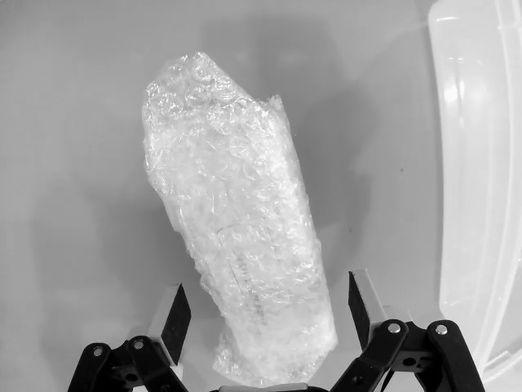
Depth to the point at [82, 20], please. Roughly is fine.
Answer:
14cm
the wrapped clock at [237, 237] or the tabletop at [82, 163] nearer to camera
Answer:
The wrapped clock
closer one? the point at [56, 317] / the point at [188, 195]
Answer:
The point at [188, 195]
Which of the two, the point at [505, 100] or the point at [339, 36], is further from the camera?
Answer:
The point at [505, 100]
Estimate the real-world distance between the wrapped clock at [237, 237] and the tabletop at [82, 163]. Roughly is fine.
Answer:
13cm
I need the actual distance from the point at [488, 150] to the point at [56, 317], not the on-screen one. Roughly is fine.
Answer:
42cm
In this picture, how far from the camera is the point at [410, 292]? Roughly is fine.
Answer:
25cm
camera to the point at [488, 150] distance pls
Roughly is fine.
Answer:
21cm
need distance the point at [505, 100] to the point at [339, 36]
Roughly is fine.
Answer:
18cm
